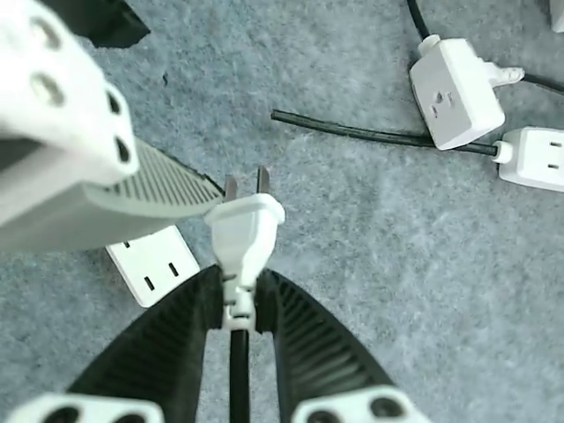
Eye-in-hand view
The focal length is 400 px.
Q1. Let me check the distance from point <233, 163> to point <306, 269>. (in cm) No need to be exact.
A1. Approx. 7 centimeters.

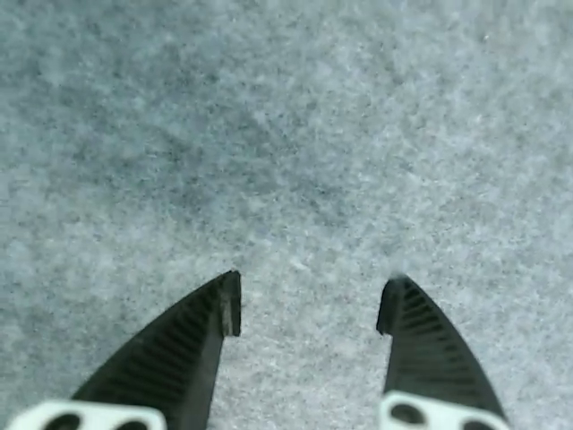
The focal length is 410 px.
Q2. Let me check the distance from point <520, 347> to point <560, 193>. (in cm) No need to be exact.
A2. Approx. 6 centimeters.

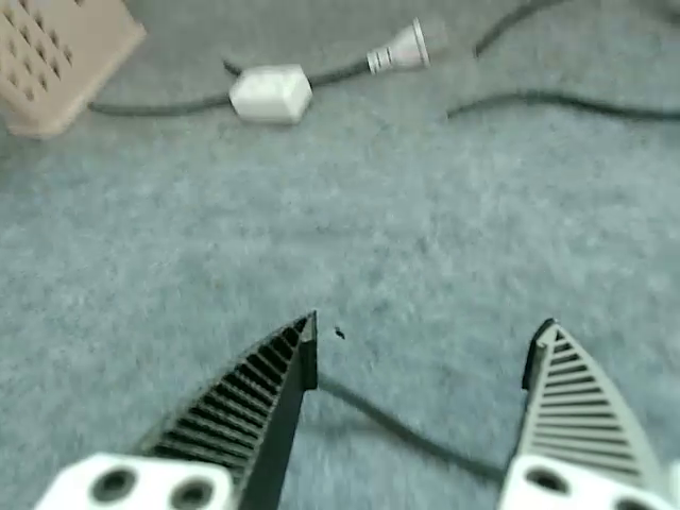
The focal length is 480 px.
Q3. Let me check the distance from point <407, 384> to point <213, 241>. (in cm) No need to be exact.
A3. Approx. 13 centimeters.

